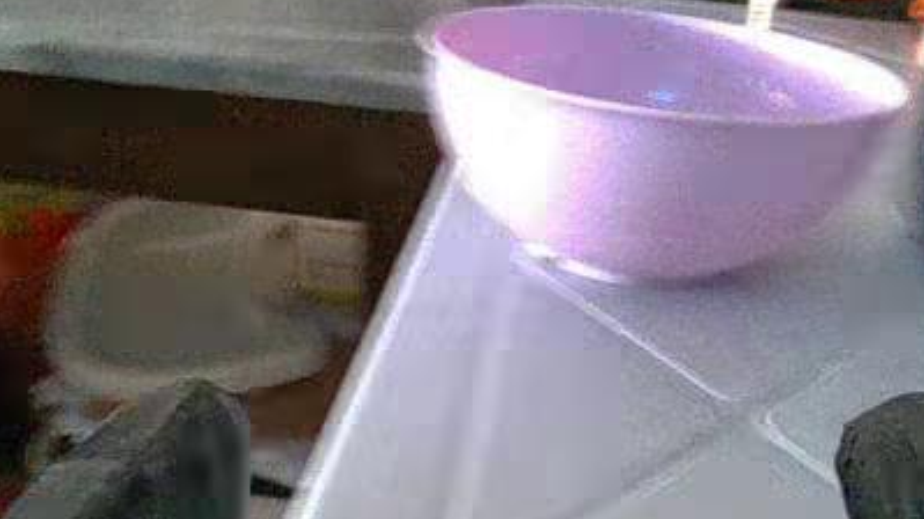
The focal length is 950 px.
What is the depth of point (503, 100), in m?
0.24
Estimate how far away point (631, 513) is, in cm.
19.2
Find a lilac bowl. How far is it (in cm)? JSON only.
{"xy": [644, 144], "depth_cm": 22.5}
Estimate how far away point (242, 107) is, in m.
0.51
